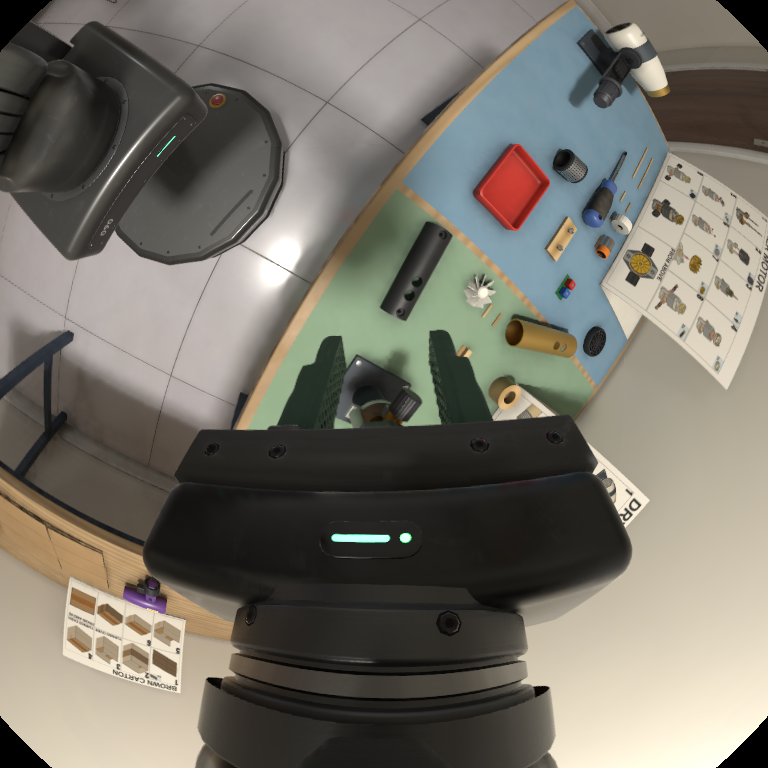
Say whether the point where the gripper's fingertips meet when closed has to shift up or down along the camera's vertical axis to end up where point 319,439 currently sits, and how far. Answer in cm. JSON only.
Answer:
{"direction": "down", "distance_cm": 3.3}

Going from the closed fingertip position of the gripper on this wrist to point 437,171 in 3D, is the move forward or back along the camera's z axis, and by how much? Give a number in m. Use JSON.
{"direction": "forward", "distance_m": 0.129}

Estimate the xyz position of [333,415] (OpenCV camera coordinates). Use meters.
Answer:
(-0.021, 0.013, 0.127)

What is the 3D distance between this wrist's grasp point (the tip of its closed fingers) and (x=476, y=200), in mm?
282

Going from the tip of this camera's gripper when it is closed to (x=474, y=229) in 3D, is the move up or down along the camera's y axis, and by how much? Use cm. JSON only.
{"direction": "up", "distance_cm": 17.4}

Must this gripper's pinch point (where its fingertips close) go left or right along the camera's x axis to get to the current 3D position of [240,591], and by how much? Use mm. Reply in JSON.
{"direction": "left", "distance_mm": 28}

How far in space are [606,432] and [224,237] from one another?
1.04 m

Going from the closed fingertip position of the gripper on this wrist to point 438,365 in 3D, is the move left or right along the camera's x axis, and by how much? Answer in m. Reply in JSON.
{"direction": "right", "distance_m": 0.022}

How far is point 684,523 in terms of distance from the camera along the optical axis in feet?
0.99

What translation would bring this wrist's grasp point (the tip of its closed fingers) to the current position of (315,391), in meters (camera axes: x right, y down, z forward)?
(-0.028, 0.022, -0.046)

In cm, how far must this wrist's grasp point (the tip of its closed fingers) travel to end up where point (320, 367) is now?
4.5

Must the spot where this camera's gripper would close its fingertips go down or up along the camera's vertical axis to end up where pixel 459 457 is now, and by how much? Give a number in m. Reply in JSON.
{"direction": "down", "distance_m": 0.036}

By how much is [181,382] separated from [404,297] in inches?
44.33

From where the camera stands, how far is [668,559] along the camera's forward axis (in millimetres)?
297

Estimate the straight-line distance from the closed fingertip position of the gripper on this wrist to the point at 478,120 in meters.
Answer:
0.34

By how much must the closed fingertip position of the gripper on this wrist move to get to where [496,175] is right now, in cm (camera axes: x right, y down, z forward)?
(13.9, -24.2, 14.0)

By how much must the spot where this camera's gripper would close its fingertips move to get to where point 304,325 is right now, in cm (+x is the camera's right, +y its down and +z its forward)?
(-9.4, -4.9, 18.1)

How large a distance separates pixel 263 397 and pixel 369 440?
33.3 cm

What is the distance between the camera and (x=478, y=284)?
0.37 metres

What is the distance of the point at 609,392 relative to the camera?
1.772ft
